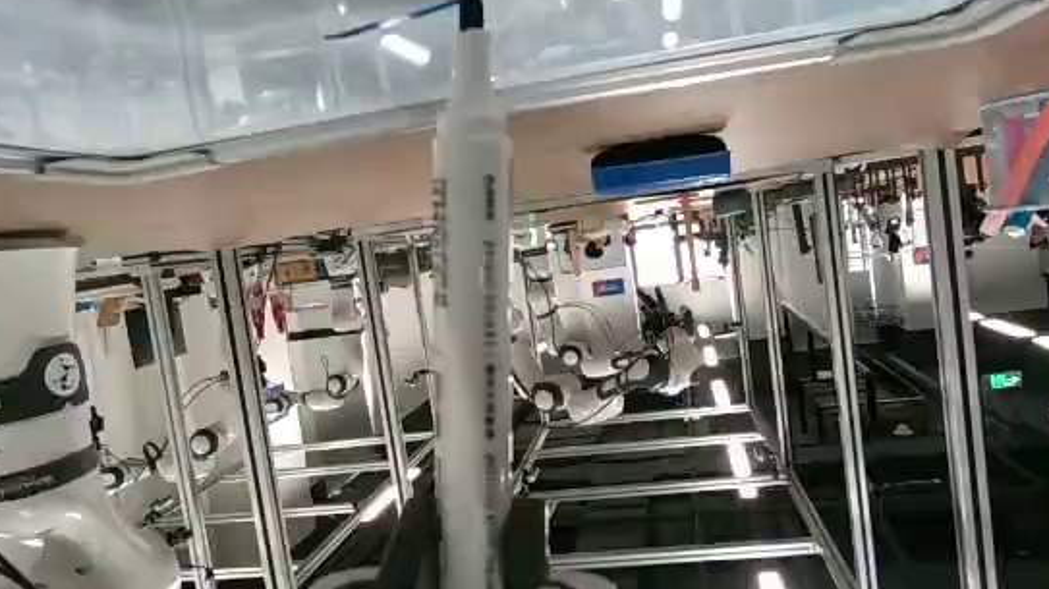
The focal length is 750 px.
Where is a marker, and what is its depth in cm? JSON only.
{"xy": [468, 342], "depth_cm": 13.1}
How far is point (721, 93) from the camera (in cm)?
38.0
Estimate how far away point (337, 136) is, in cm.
25.9
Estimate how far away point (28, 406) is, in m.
0.615
